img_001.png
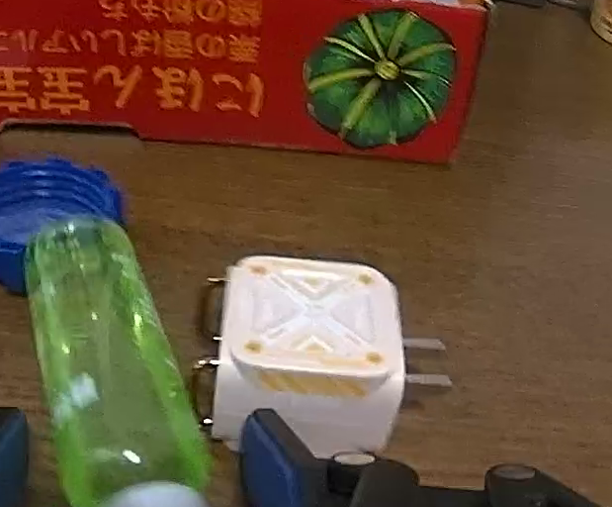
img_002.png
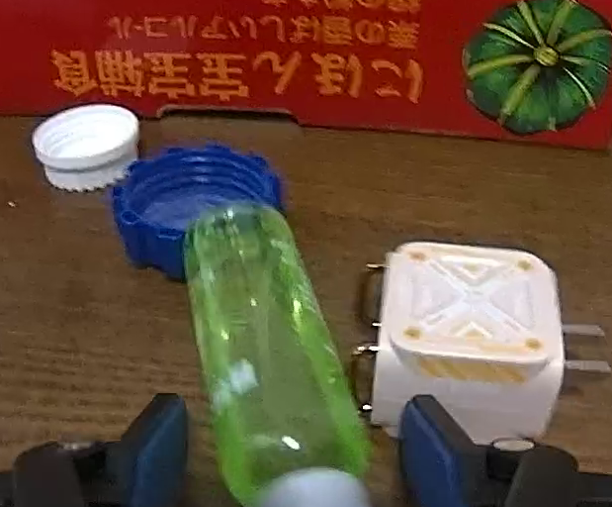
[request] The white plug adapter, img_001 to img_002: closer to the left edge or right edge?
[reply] right edge
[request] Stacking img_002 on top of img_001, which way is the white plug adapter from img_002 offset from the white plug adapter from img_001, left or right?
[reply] right
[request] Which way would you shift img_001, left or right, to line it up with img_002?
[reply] right
